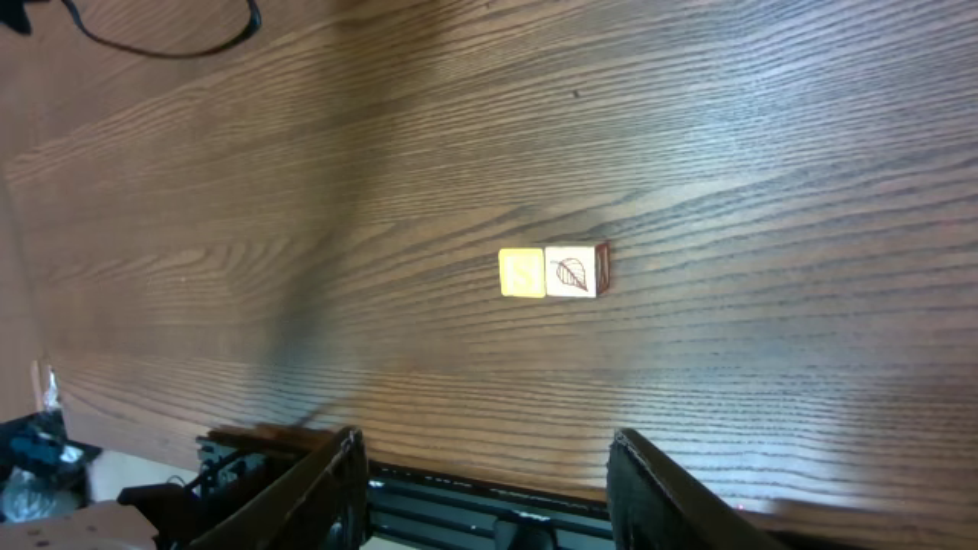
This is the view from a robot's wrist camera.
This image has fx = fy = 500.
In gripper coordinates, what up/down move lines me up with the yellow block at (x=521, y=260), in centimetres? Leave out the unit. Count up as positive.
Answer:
-4.8
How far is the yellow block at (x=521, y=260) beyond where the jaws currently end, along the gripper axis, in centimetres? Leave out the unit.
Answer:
20.7
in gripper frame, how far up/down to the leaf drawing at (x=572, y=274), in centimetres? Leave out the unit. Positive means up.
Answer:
-4.9
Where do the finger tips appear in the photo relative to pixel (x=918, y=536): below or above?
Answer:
Above.
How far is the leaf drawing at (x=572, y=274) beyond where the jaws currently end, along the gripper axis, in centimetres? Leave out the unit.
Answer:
19.0
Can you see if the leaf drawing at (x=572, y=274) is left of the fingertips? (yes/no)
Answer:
No.
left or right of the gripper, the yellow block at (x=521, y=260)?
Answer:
right
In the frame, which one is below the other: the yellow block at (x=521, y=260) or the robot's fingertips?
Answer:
The robot's fingertips.
